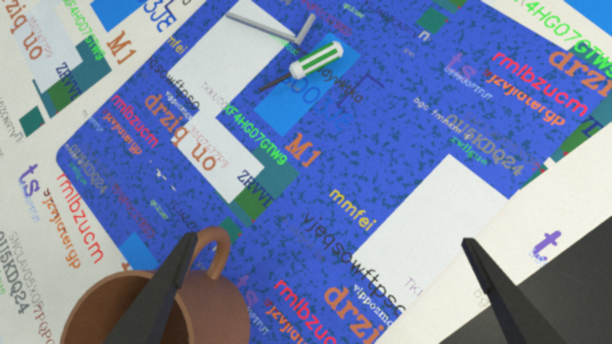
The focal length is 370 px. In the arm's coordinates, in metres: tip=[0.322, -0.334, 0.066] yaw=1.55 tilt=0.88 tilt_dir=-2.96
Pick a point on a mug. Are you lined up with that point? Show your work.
Mug: pixel (198, 300)
Spot straight below the gripper: (359, 252)
Gap right in the image ≈ -0.090 m
Gap up in the image ≈ -0.032 m
Image right, in the arm's axes = (cos(yaw), sin(yaw)) = (cos(1.55), sin(1.55)) = (0.021, 1.000)
Image up, in the arm's axes = (-sin(yaw), cos(yaw)) = (-1.000, 0.021)
Move = gap right × image right + gap up × image up = -0.090 × (0.021, 1.000) + (-0.032) × (-1.000, 0.021) = (0.030, -0.091) m
New position = tip + move = (0.322, -0.334) + (0.030, -0.091) = (0.352, -0.425) m
Distance to move = √(0.030² + (-0.091)²) = 0.096 m
Lined up (within 0.02 m)? 0.096 ≥ 0.02, so no
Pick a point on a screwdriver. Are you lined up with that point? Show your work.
Screwdriver: pixel (310, 63)
Spot straight below the gripper: (359, 252)
Gap right in the image ≈ -0.036 m
Gap up in the image ≈ 0.150 m
Image right, in the arm's axes = (cos(yaw), sin(yaw)) = (cos(1.55), sin(1.55)) = (0.021, 1.000)
Image up, in the arm's axes = (-sin(yaw), cos(yaw)) = (-1.000, 0.021)
Move = gap right × image right + gap up × image up = -0.036 × (0.021, 1.000) + 0.150 × (-1.000, 0.021) = (-0.151, -0.033) m
New position = tip + move = (0.322, -0.334) + (-0.151, -0.033) = (0.171, -0.367) m
Distance to move = √((-0.151)² + (-0.033)²) = 0.155 m
Lined up (within 0.02 m)? 0.155 ≥ 0.02, so no
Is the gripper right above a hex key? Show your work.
Hex key: pixel (273, 31)
Spot straight below the gripper: (359, 252)
Gap right in the image ≈ -0.073 m
Gap up in the image ≈ 0.193 m
Image right, in the arm's axes = (cos(yaw), sin(yaw)) = (cos(1.55), sin(1.55)) = (0.021, 1.000)
Image up, in the arm's axes = (-sin(yaw), cos(yaw)) = (-1.000, 0.021)
Move = gap right × image right + gap up × image up = -0.073 × (0.021, 1.000) + 0.193 × (-1.000, 0.021) = (-0.195, -0.069) m
New position = tip + move = (0.322, -0.334) + (-0.195, -0.069) = (0.127, -0.403) m
Distance to move = √((-0.195)² + (-0.069)²) = 0.207 m
Lined up (within 0.02 m)? 0.207 ≥ 0.02, so no
